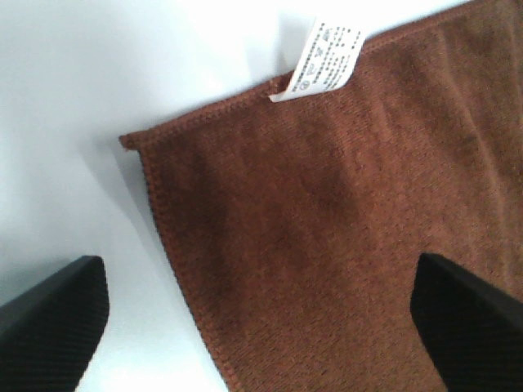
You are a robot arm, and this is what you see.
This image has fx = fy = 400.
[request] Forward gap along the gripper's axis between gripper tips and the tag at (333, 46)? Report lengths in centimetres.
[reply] 4.4 cm
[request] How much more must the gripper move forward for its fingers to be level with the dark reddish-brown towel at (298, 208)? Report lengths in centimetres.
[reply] 3.5 cm
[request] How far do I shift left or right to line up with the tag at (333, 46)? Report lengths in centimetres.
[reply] Right 2.6 cm
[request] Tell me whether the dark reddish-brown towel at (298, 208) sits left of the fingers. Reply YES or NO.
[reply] NO
